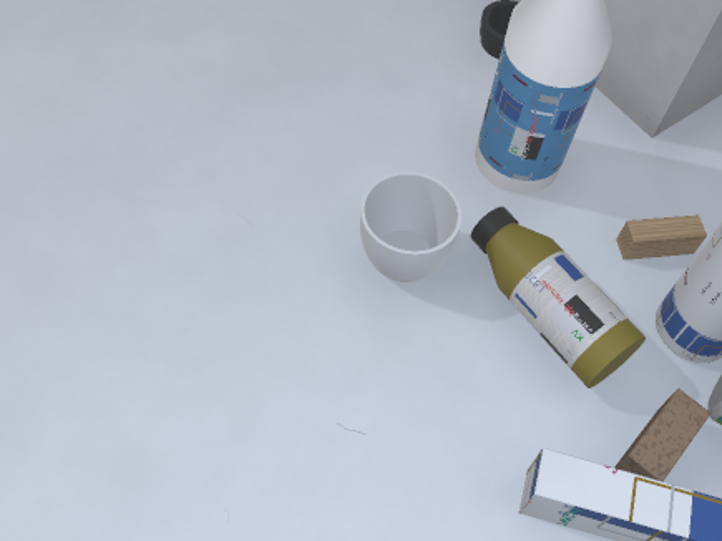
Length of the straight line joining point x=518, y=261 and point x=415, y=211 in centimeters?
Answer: 8.3 cm
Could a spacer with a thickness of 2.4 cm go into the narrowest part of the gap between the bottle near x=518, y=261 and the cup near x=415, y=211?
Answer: No
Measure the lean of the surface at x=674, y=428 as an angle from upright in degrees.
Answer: 90 degrees
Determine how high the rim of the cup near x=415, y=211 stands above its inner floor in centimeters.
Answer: 4.7 cm
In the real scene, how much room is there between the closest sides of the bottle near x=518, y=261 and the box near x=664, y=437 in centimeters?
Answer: 3.5 cm
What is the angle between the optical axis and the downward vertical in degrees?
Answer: 32 degrees
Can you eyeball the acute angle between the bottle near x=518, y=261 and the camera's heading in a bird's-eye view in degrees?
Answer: 41 degrees
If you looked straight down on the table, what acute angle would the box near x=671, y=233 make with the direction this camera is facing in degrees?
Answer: 77 degrees
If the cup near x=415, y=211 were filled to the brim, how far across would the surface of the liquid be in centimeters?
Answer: 5.7 cm
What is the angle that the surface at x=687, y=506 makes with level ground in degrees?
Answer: 0 degrees
